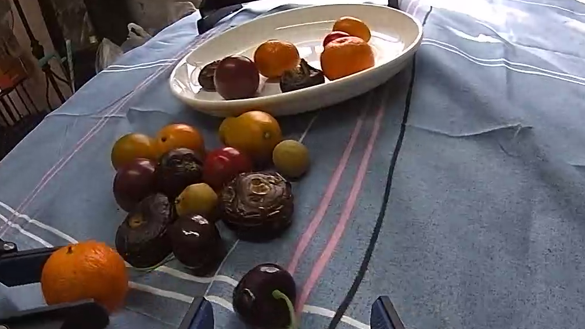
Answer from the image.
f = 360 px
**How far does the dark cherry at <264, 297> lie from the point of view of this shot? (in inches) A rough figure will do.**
6 inches

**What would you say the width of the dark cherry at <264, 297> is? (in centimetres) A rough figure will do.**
3 centimetres

